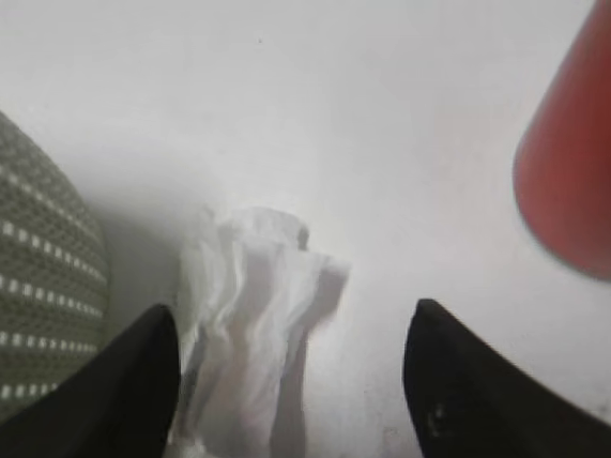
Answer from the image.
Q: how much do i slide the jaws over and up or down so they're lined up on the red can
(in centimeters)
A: Right: 5.8 cm, up: 4.1 cm.
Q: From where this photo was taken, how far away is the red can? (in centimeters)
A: 10.8 cm.
